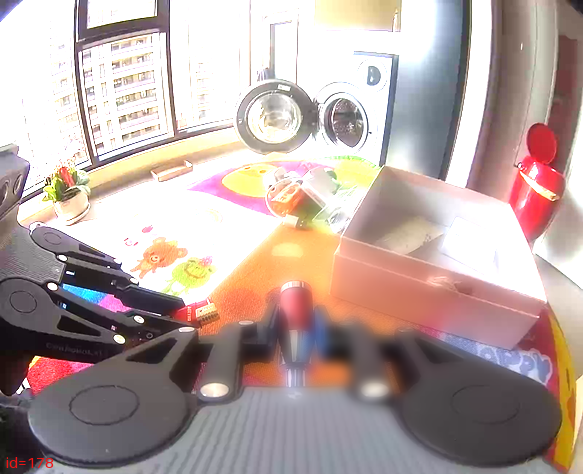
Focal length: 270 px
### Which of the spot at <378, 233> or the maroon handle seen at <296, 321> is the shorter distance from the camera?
The maroon handle seen at <296, 321>

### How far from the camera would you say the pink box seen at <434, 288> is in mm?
Approx. 196 mm

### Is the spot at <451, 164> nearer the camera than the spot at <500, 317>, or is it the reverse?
The spot at <500, 317>

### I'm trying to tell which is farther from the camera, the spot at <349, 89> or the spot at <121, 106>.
The spot at <121, 106>

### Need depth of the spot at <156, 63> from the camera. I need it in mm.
Approx. 1547 mm

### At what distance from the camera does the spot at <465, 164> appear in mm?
Approx. 990 mm

